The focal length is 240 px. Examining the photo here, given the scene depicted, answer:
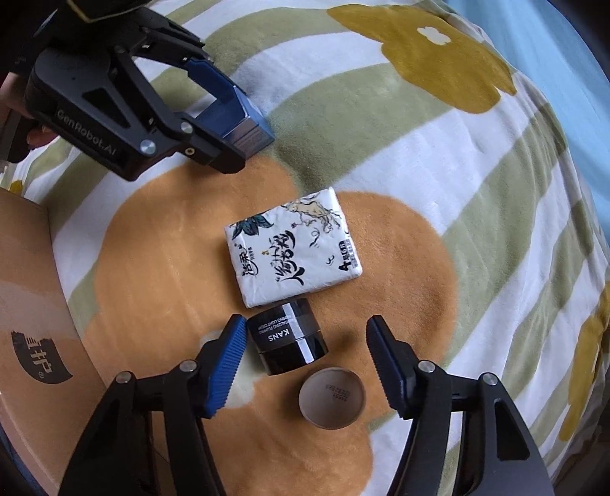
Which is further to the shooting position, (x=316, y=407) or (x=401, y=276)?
(x=401, y=276)

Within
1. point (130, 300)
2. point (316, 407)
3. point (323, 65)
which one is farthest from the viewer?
point (323, 65)

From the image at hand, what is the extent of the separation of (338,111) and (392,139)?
41 mm

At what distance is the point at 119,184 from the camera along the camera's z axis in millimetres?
134

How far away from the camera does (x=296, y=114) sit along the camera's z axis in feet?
0.445

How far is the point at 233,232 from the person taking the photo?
0.118 meters

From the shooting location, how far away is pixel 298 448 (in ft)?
0.356

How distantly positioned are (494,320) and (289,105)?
215 mm

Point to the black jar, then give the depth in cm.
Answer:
(288, 336), 10.4 cm

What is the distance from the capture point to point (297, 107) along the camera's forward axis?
135 mm

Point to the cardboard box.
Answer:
[27, 305]

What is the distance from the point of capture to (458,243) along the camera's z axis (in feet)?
0.424

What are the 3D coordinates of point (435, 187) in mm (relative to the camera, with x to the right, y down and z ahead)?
(86, -48, 132)

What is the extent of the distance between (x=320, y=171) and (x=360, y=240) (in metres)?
0.048

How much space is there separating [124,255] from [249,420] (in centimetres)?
13.3

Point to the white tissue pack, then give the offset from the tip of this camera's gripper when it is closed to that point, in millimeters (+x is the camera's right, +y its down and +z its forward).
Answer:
(293,248), offset (-7, -42, -17)

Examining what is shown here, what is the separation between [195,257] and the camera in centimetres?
13.1

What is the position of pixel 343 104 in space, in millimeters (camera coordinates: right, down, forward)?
(26, -108, 134)

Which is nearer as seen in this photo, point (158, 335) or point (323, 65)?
point (158, 335)

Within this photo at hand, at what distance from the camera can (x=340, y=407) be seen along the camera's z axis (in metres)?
0.098
